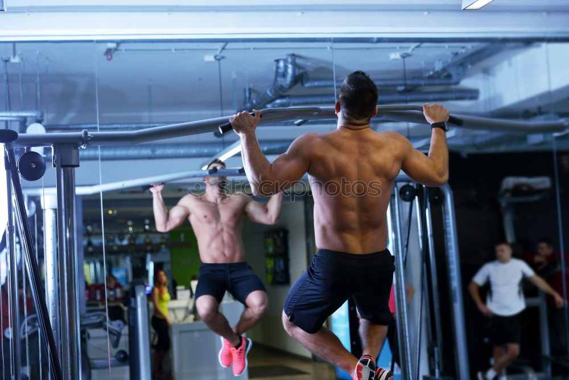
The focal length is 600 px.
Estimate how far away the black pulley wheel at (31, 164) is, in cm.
255.7
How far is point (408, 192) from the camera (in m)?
4.168
